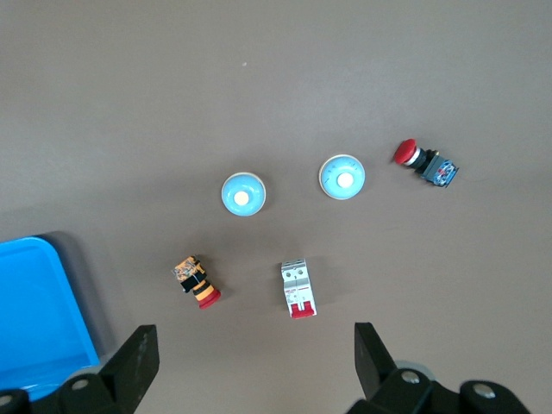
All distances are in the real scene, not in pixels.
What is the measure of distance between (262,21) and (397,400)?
1.526 feet

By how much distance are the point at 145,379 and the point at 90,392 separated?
0.04 m

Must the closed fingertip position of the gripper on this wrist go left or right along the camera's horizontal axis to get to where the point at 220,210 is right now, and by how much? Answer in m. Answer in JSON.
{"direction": "left", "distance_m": 0.075}

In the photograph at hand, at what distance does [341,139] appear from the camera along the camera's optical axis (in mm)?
471

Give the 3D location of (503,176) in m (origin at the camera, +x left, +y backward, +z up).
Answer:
(-0.323, -0.474, 0.046)

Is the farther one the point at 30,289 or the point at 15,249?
the point at 30,289

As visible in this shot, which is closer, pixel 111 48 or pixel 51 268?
pixel 111 48

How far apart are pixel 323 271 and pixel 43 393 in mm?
494

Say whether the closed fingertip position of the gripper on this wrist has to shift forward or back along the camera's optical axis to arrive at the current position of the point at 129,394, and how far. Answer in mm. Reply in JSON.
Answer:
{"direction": "back", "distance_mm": 43}

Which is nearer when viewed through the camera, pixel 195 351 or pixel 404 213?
pixel 404 213

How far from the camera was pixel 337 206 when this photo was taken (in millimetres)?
491

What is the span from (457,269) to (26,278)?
676 mm

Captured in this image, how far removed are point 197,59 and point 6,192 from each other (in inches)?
13.96

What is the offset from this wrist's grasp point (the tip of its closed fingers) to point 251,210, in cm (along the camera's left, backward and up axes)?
(2.6, -30.2, 5.6)

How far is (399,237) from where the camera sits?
498 mm

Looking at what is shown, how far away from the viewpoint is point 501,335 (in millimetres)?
527

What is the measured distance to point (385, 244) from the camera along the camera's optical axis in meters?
0.50

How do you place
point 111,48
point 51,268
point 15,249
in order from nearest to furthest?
point 111,48 < point 15,249 < point 51,268

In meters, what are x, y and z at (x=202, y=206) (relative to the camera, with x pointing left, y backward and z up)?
(0.113, -0.497, 0.003)

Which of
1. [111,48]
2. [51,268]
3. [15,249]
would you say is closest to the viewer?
[111,48]

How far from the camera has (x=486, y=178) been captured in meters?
0.47

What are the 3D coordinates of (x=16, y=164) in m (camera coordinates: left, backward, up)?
(0.389, -0.492, 0.066)

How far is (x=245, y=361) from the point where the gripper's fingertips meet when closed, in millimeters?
435

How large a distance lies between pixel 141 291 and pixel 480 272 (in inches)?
20.83

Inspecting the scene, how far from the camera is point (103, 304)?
0.54 metres

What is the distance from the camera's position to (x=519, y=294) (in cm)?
51.1

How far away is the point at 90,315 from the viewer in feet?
1.77
